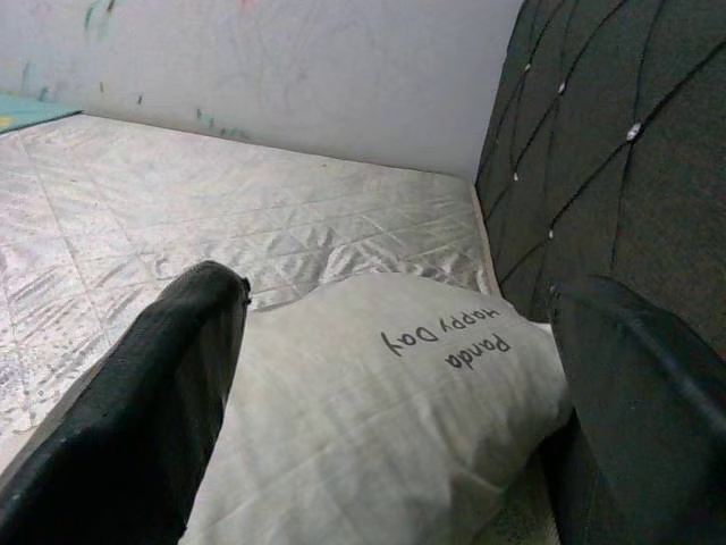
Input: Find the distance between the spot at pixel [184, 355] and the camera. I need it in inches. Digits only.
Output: 2.6
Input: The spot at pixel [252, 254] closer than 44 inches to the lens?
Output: yes
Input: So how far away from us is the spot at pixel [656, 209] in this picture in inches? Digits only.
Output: 15.6
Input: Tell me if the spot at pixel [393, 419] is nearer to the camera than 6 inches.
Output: no
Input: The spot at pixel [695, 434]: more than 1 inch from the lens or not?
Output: yes
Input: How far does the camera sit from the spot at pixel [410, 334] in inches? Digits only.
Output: 17.6
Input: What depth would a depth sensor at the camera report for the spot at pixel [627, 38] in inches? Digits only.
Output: 20.2
